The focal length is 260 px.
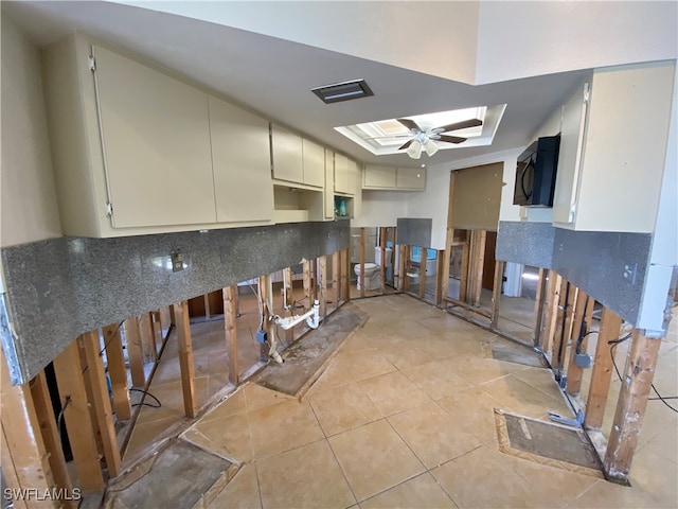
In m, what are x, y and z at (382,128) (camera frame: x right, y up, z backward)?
(0.50, 1.44, -3.04)

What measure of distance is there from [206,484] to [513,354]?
3668mm

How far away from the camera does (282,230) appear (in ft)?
10.0

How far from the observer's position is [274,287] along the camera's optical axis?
711 cm

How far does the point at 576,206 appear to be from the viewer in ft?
4.71

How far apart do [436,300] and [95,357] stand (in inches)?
194

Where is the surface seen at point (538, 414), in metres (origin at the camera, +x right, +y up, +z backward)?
(1.88, -1.50, -2.48)

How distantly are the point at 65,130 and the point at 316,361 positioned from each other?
121 inches

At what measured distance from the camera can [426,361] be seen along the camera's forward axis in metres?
3.36

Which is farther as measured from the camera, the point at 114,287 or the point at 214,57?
the point at 114,287

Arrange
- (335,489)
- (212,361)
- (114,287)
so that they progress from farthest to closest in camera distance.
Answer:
(212,361), (335,489), (114,287)

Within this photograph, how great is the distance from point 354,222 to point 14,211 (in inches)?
181

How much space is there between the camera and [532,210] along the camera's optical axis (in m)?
2.86

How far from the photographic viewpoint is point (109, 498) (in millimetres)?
1726

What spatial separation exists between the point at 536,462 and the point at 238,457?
227cm

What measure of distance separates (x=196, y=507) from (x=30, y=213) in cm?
192

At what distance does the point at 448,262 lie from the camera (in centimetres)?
504

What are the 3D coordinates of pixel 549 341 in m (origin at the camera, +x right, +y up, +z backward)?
(2.72, -1.13, -3.43)

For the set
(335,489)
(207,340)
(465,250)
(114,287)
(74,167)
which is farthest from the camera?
(465,250)

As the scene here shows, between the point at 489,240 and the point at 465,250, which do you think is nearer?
the point at 465,250

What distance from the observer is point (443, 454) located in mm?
2078

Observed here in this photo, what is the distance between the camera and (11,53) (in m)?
0.98

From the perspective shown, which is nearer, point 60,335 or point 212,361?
point 60,335
